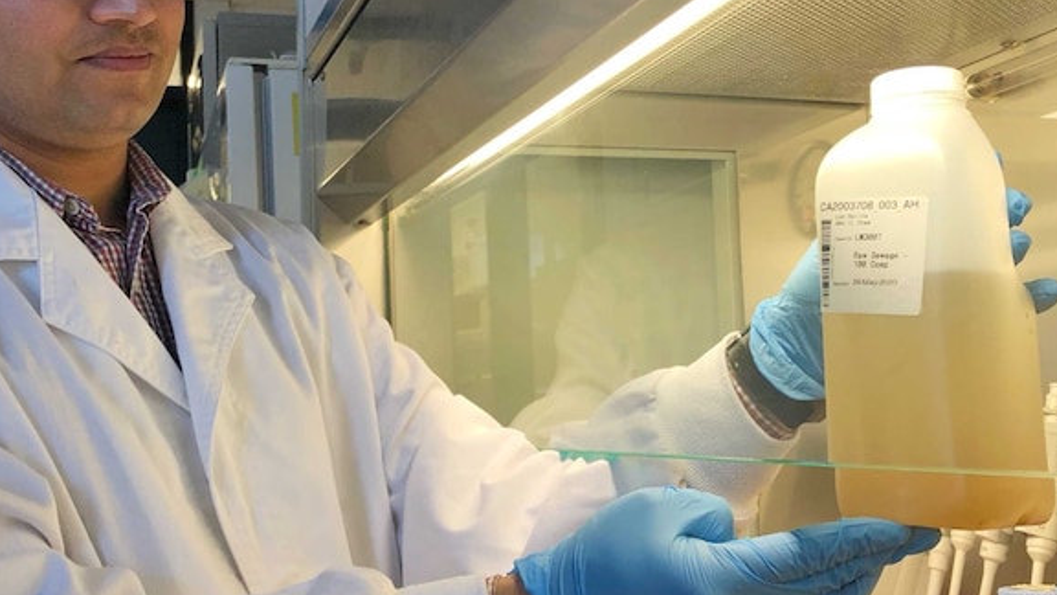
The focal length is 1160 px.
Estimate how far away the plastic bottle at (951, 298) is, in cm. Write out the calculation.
Edge pixels: (922, 65), (948, 528)
Physical size ≈ 24.7 cm
Apparent size = √((948 - 922)² + (528 - 65)²) = 464 px
Depth = focal length · physical size / apparent size = 1160 · 24.7 / 464 = 61.8 cm
